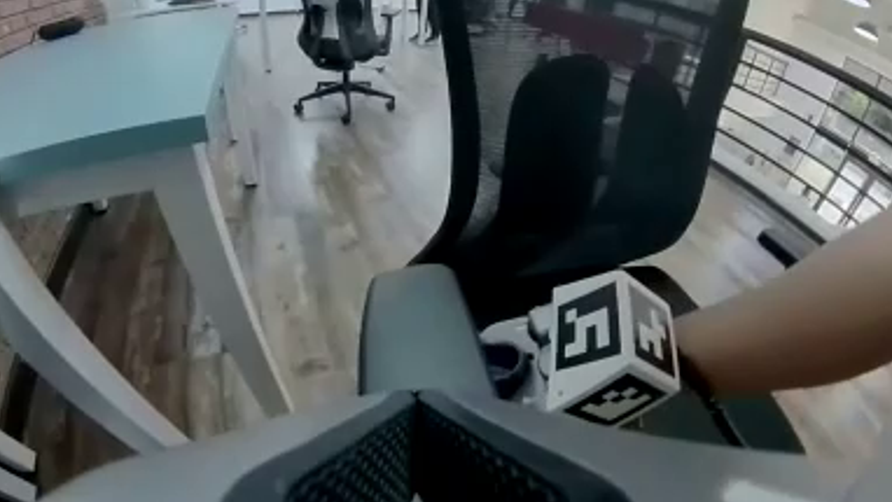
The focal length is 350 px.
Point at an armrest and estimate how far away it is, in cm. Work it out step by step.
Location: (416, 332)
Edge pixels: (360, 331), (477, 331)
Span in the image = 477 − 360 = 117 px
Physical span ≈ 8.2 cm
Depth = focal length × physical span / span in the image = 350 × 8.2 / 117 = 24.5 cm
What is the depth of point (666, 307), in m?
0.212
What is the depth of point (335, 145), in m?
1.883
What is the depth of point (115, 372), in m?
0.367
